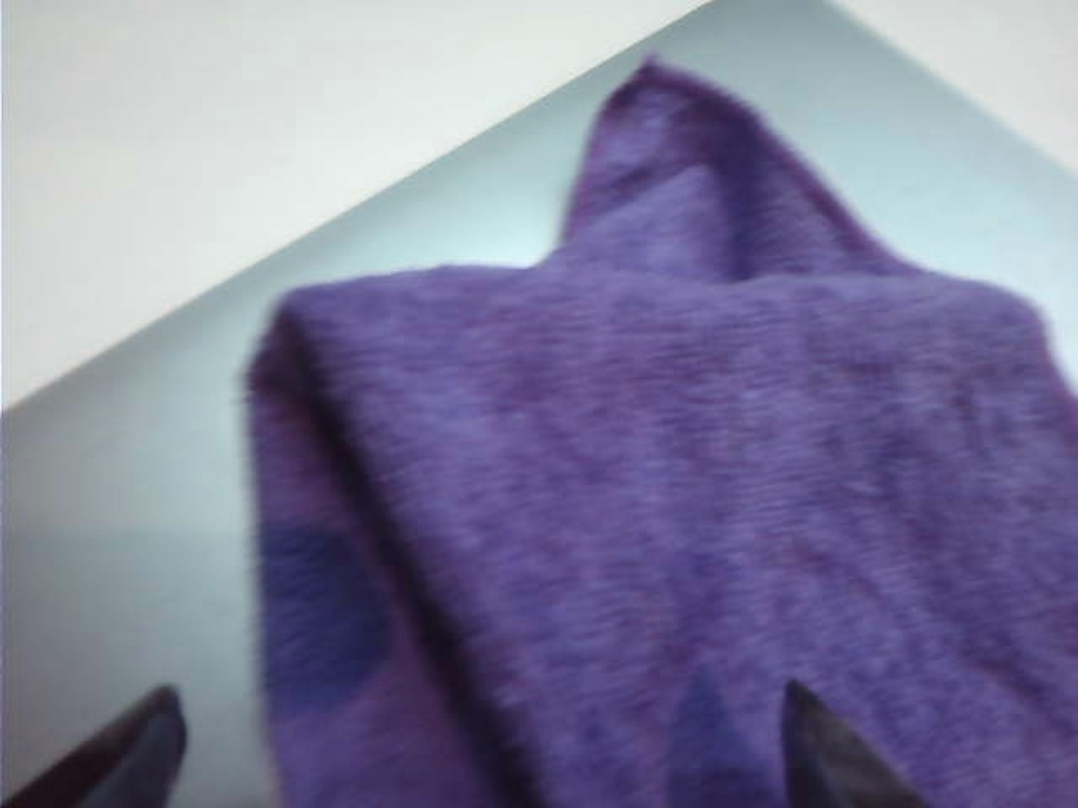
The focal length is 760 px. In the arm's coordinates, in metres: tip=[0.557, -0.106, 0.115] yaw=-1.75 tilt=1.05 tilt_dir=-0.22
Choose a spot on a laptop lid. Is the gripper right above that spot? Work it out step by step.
Laptop lid: at (154, 489)
Going straight down, the gripper lands at: (478, 748)
Gap right in the picture: about -0.065 m
Gap up in the picture: about 0.045 m
Picture right, in the arm's axes = (cos(yaw), sin(yaw)) = (cos(-1.75), sin(-1.75)) = (-0.178, -0.984)
Picture up, in the arm's axes = (-sin(yaw), cos(yaw)) = (0.984, -0.178)
Move = gap right * picture right + gap up * picture up = -0.065 * (-0.178, -0.984) + 0.045 * (0.984, -0.178) = (0.056, 0.056) m
Goal = tip + move = (0.557, -0.106) + (0.056, 0.056) = (0.613, -0.050) m
Distance to move = sqrt(0.056^2 + 0.056^2) = 0.079 m
Lined up (within 0.02 m)? 0.079 >= 0.02, so no
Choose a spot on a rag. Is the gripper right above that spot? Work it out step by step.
Rag: at (674, 507)
Going straight down, the gripper lands at: (478, 748)
Gap right in the picture: about 0.031 m
Gap up in the picture: about 0.036 m
Picture right, in the arm's axes = (cos(yaw), sin(yaw)) = (cos(-1.75), sin(-1.75)) = (-0.178, -0.984)
Picture up, in the arm's axes = (-sin(yaw), cos(yaw)) = (0.984, -0.178)
Move = gap right * picture right + gap up * picture up = 0.031 * (-0.178, -0.984) + 0.036 * (0.984, -0.178) = (0.030, -0.037) m
Goal = tip + move = (0.557, -0.106) + (0.030, -0.037) = (0.587, -0.143) m
Distance to move = sqrt(0.030^2 + (-0.037)^2) = 0.048 m
Lined up (within 0.02 m)? 0.048 >= 0.02, so no
